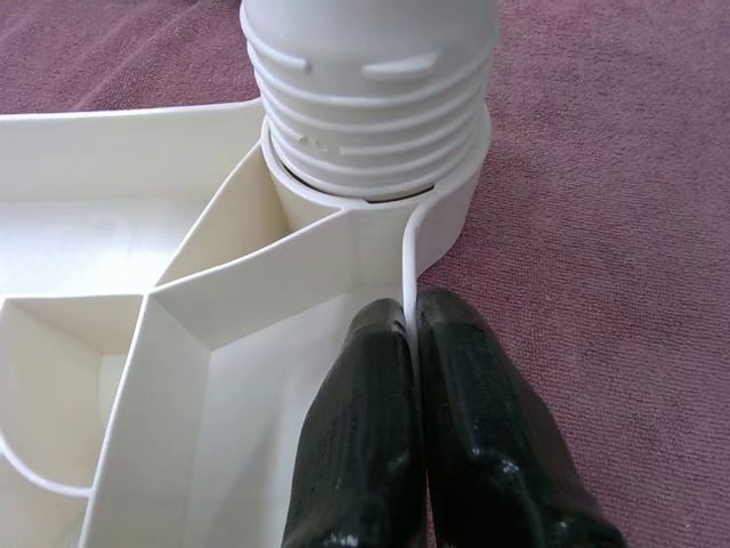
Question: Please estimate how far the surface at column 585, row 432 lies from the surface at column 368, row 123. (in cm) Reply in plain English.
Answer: Close to 10.3 centimetres.

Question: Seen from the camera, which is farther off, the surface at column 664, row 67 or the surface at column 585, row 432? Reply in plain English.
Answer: The farther one is the surface at column 664, row 67.

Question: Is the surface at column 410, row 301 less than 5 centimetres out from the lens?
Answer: nope

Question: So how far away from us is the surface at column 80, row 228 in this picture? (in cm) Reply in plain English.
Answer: Its depth is about 19.8 centimetres.

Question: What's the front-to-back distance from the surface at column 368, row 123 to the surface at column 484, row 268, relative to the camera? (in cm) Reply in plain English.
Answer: My estimate is 5.8 centimetres.

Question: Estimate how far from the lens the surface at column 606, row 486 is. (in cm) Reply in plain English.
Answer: Depth: 12.4 centimetres.

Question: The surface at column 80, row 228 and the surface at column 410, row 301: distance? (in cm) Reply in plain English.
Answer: My estimate is 16.8 centimetres.

